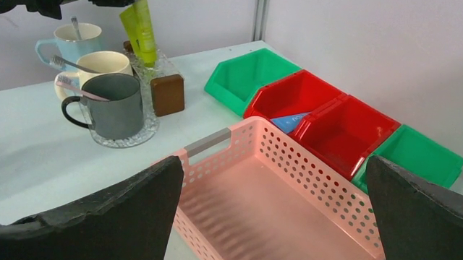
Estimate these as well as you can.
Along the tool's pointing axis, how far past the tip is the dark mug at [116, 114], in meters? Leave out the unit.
0.255
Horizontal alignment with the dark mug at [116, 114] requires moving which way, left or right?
left
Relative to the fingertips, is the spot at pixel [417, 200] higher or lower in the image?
lower
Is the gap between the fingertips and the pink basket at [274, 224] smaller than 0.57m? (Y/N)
Y
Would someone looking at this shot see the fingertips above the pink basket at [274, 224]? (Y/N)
Y
